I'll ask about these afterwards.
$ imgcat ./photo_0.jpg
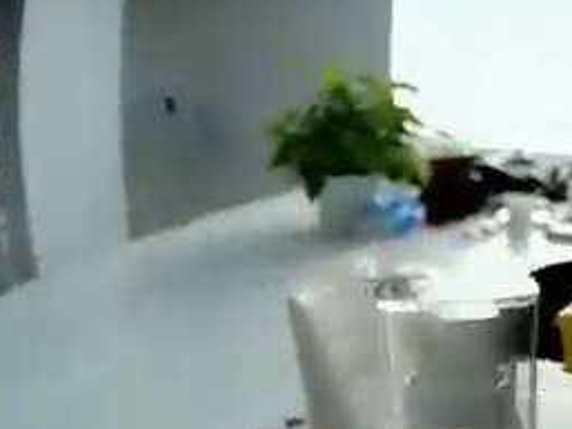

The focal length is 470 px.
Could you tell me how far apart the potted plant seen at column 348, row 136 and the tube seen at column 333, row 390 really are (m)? 0.85 metres
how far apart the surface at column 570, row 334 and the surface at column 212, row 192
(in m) 3.08 metres
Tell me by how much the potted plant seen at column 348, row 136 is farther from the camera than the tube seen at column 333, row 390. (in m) 0.81 metres
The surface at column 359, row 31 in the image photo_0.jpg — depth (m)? 2.34 metres
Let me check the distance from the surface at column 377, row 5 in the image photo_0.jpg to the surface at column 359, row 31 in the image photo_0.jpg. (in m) 0.17 metres
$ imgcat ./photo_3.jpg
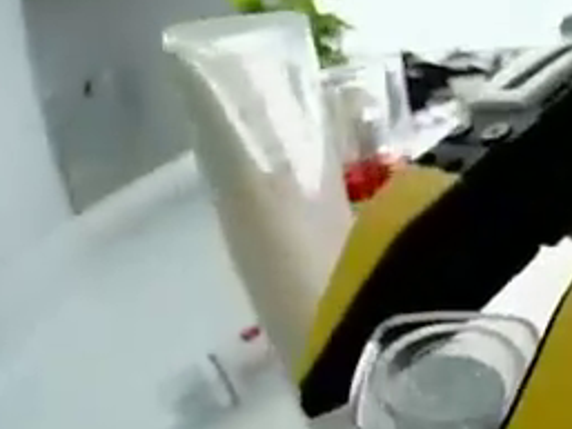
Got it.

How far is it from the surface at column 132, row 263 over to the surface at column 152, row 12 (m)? 2.39 metres
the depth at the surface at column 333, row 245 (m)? 0.14 metres
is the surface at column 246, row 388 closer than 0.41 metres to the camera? yes
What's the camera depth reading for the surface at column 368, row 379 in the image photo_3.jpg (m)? 0.07 metres
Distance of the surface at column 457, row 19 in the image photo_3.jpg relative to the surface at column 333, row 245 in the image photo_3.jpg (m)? 2.14 metres
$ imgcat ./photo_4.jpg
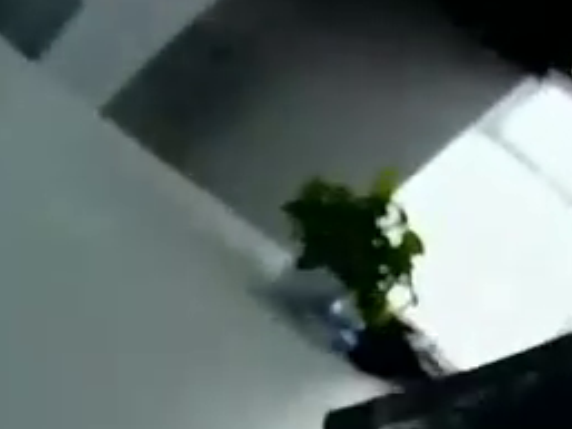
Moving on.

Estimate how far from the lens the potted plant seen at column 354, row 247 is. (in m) 1.03 metres
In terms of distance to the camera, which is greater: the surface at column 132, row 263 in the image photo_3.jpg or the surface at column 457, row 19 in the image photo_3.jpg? the surface at column 457, row 19 in the image photo_3.jpg
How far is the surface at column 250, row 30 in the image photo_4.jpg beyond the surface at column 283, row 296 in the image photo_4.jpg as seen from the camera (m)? 2.07 metres
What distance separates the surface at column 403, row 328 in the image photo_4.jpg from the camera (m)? 1.29 metres
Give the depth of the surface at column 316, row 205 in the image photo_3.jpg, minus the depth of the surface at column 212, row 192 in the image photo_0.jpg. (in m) -2.96 metres
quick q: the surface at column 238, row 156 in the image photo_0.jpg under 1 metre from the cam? no
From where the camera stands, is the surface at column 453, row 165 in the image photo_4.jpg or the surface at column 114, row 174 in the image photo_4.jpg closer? the surface at column 114, row 174 in the image photo_4.jpg
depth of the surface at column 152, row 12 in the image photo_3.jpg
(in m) 2.53 metres
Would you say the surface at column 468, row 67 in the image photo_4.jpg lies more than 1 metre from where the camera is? yes
